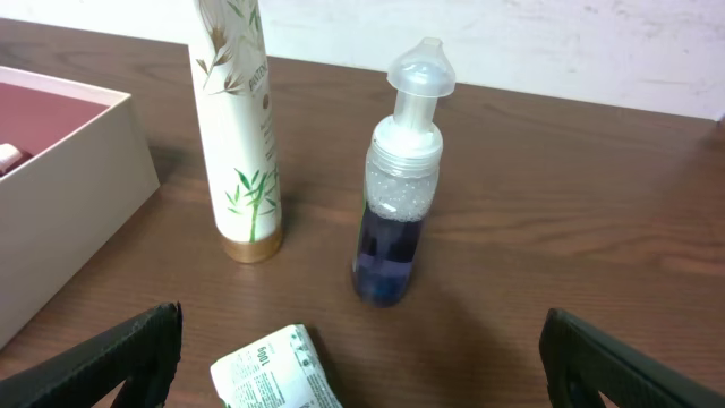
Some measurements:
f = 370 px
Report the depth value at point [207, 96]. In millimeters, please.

191 millimeters

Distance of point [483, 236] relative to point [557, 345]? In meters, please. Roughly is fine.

0.26 meters

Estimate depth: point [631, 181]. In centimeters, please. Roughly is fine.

43 centimeters

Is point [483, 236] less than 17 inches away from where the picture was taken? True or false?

true

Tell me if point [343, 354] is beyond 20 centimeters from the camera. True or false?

true

